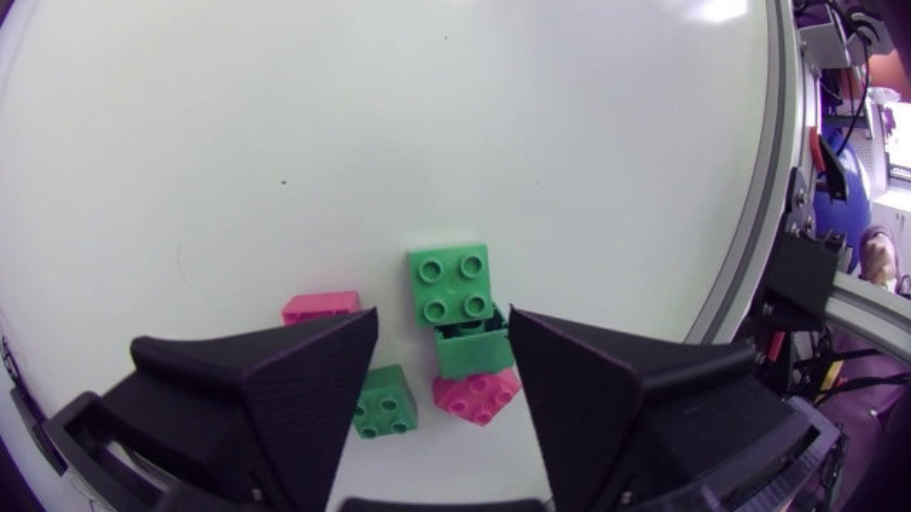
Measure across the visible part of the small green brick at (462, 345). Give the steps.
Real size ≈ 2.8 cm
Opposite edges: (437, 351), (505, 336)
Size in the image = sqrt((505 - 437)^2 + (351 - 336)^2) = 70 px
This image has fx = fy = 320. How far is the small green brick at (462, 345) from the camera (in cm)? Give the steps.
Depth = focal length * real size / size in the image = 320 * 2.8 / 70 = 12.8 cm
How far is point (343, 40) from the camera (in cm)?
12.6
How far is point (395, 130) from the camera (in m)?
0.135
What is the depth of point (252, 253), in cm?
13.7
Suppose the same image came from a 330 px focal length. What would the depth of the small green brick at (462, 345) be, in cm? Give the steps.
Depth = focal length * real size / size in the image = 330 * 2.8 / 70 = 13.2 cm
